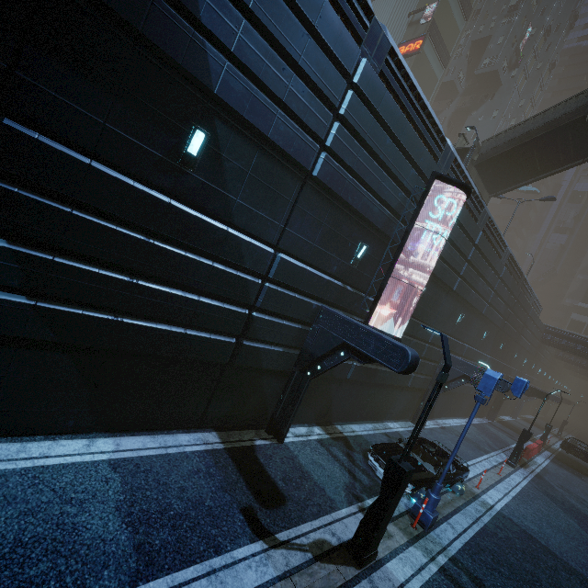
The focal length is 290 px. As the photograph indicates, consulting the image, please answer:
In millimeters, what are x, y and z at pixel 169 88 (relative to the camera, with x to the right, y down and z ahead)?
(-2508, -4136, 5922)

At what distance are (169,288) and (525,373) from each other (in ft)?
154

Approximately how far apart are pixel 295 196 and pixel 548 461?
30465mm

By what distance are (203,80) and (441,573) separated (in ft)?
42.7

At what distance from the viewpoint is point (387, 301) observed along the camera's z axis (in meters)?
13.1

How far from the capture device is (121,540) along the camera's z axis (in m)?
5.18

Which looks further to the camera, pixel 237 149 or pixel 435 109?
pixel 435 109

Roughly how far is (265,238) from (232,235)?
1.15 metres

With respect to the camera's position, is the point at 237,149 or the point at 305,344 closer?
the point at 237,149

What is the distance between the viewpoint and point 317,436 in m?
11.7

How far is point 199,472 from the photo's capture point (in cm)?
741

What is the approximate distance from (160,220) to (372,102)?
715 centimetres

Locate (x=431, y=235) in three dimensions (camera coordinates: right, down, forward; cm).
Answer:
(616, -262, 1319)

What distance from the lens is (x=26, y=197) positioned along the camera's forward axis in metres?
5.02

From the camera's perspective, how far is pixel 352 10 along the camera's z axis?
327 inches

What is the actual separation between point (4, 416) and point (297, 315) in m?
7.30

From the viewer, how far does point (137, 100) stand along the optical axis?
18.6 feet

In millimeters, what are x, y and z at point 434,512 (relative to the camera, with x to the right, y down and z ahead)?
(4352, 6778, 9133)

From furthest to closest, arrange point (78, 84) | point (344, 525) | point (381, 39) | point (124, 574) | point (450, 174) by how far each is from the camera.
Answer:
point (450, 174)
point (381, 39)
point (344, 525)
point (78, 84)
point (124, 574)

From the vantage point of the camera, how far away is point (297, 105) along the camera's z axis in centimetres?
744

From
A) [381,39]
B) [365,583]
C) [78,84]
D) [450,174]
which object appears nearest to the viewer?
[78,84]

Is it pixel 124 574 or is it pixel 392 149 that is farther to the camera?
pixel 392 149

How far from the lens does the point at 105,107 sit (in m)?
5.43
